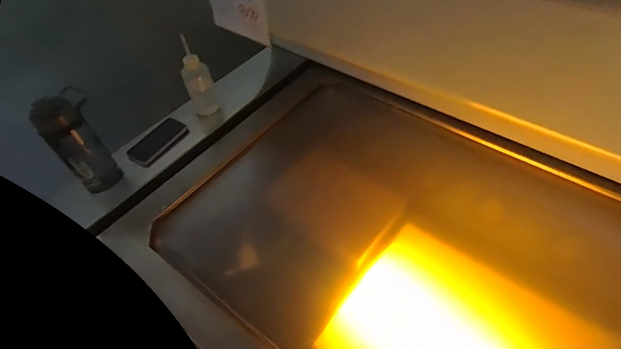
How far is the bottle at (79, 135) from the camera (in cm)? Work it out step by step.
Opposite edges: (51, 96), (99, 192)
Physical span parallel to the image plane ~ 23.3 cm
Apparent span = sqrt((99 - 51)**2 + (192 - 96)**2) = 107 px
Focal length ~ 360 px
Depth = focal length * physical span / apparent span = 360 * 23.3 / 107 = 78.4 cm
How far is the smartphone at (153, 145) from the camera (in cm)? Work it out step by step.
Opposite edges: (133, 162), (181, 122)
Physical span parallel to the image plane ~ 15.9 cm
Apparent span = sqrt((181 - 133)**2 + (162 - 122)**2) = 62 px
Depth = focal length * physical span / apparent span = 360 * 15.9 / 62 = 92.3 cm
